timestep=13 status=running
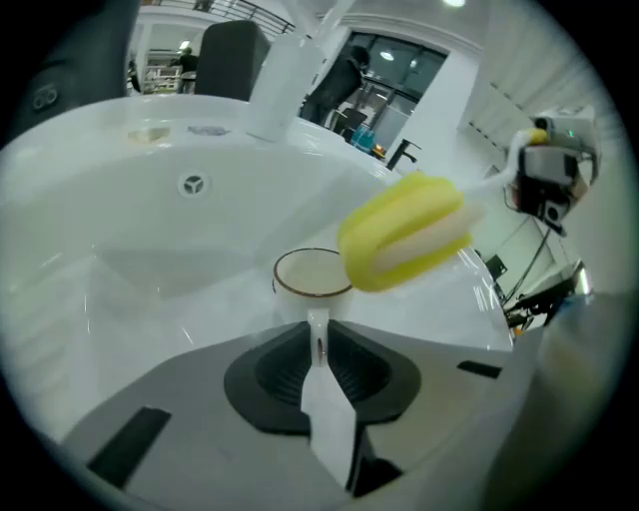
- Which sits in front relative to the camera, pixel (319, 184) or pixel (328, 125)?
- Pixel (319, 184)
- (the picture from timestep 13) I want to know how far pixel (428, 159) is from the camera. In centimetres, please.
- 278.7 centimeters
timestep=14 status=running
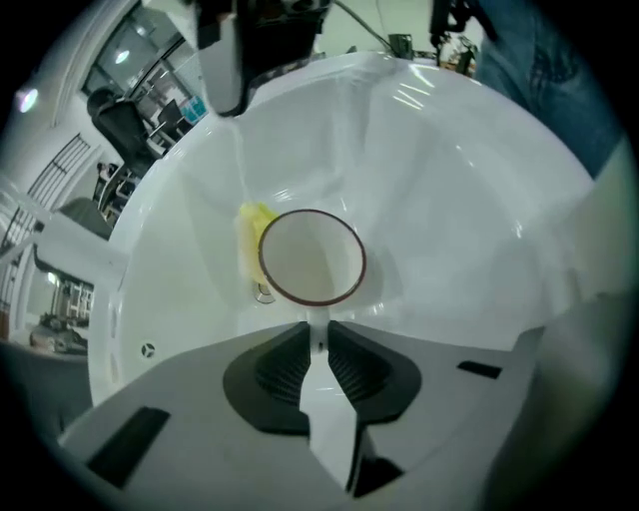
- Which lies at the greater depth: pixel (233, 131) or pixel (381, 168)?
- Pixel (233, 131)
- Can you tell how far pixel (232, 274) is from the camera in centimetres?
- 23.0 centimeters
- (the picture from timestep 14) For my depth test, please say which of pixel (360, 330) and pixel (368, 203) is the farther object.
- Pixel (368, 203)
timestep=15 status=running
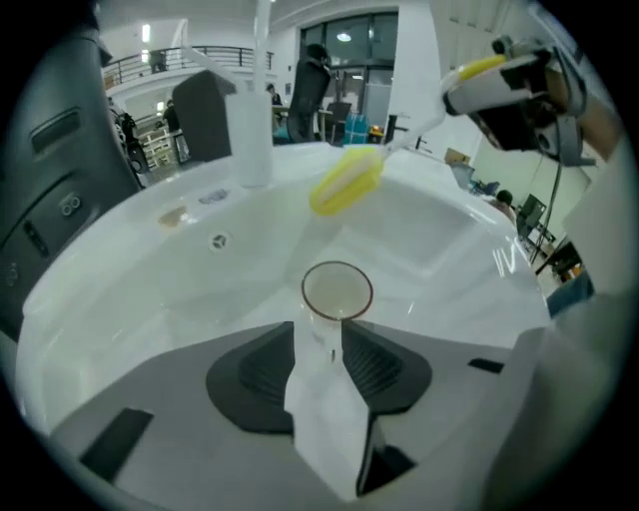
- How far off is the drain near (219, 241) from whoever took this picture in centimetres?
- 15.8 centimeters
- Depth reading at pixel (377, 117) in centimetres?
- 315.0 centimeters
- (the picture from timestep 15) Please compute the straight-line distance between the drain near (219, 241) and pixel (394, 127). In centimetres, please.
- 88.4 centimeters
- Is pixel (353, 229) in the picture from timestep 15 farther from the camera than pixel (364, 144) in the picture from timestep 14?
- Yes
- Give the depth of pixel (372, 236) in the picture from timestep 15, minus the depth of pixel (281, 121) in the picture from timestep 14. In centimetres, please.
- 15.1 centimeters
